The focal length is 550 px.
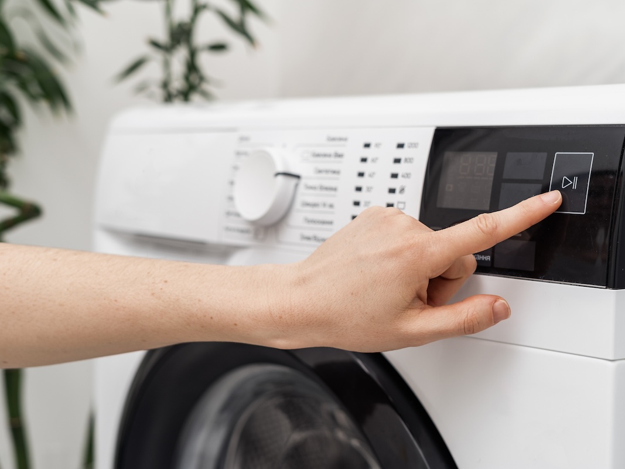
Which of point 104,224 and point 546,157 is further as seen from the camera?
point 104,224

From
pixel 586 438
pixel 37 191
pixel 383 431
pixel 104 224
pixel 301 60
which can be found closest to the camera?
pixel 586 438

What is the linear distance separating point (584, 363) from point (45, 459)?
1.20 m

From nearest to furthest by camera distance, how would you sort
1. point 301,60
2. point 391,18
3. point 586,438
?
point 586,438 < point 391,18 < point 301,60

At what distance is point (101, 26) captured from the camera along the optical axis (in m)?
1.09

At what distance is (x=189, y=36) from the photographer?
0.85 metres

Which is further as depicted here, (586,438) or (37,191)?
(37,191)

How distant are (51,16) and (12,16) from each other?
74mm

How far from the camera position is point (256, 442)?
2.02ft

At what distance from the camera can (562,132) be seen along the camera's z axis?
327mm

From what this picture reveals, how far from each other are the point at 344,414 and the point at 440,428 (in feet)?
0.58

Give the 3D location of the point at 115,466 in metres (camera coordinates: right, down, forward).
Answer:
(-0.21, 0.25, 0.60)

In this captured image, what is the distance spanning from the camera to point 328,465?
22.4 inches

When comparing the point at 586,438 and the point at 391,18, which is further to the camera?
the point at 391,18

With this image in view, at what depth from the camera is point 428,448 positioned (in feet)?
1.21

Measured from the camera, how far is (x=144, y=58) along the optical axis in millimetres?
904

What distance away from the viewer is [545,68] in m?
0.58

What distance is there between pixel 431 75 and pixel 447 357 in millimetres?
453

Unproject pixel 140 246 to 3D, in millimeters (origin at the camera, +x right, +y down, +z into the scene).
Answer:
(-194, 14, 622)

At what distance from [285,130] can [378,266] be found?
0.64 ft

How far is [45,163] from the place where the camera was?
1112 millimetres

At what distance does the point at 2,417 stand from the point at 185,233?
87 centimetres

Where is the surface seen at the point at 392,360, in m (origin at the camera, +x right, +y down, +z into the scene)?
(0.06, 0.09, 0.40)
